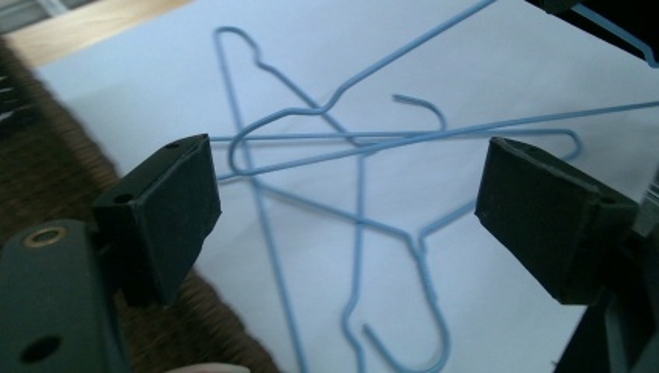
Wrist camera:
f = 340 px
Looking at this photo, is the spot at pixel (563, 179) or the spot at pixel (471, 87) farther from where the picture was taken?
the spot at pixel (471, 87)
Looking at this photo, is the spot at pixel (151, 339) or the spot at pixel (181, 48) farther from where the picture was taken?
the spot at pixel (181, 48)
Looking at this photo, is the spot at pixel (316, 67) or the spot at pixel (425, 313) farther from where the picture was taken?
the spot at pixel (316, 67)
Need depth of the spot at pixel (345, 313) from the camera. [cm] No need to be exact.
24 cm
I'd like to know the distance between the spot at pixel (345, 313) and the spot at pixel (316, 67). [cm] No need to be exact.
25 cm
